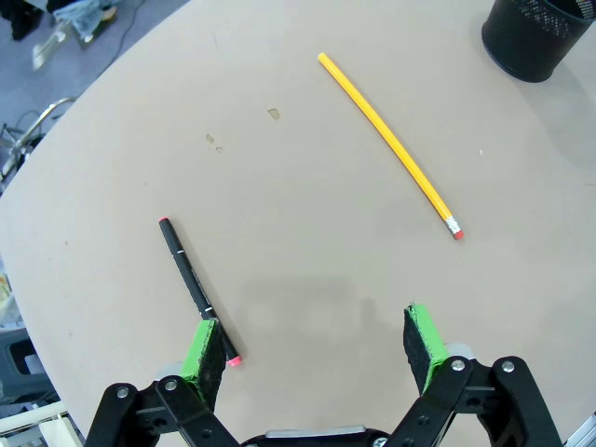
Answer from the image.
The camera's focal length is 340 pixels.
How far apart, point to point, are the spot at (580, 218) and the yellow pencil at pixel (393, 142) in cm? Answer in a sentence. In the real scene, the spot at (580, 218) and the yellow pencil at pixel (393, 142) are separated by 17.9 cm, point to point.
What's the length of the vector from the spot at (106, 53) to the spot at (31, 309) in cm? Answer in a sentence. Going straight from the spot at (106, 53) to the spot at (31, 309) covers 170.5 cm.
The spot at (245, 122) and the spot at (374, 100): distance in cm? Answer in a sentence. Measured in 3D, the distance from the spot at (245, 122) to the spot at (374, 100) is 10.8 cm.
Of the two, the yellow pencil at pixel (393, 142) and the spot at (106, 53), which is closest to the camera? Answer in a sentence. In this photo, of the yellow pencil at pixel (393, 142) and the spot at (106, 53), the one closer to the camera is the yellow pencil at pixel (393, 142).
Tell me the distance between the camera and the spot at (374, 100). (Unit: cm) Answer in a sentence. From the viewpoint of this photo, the spot at (374, 100) is 25.5 cm away.
